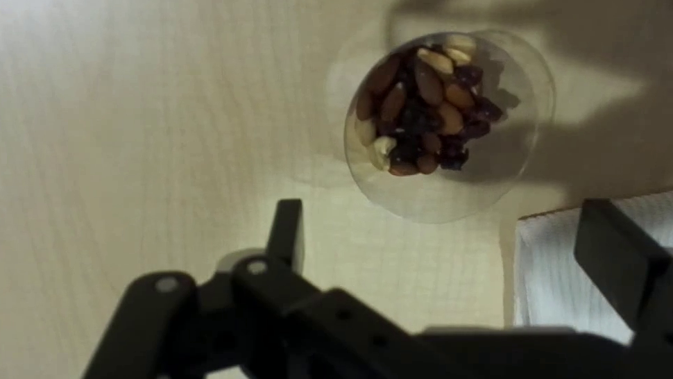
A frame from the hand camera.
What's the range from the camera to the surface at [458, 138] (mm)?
258 mm

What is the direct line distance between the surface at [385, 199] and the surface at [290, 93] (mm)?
87 mm

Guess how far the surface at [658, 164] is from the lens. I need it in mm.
317 mm

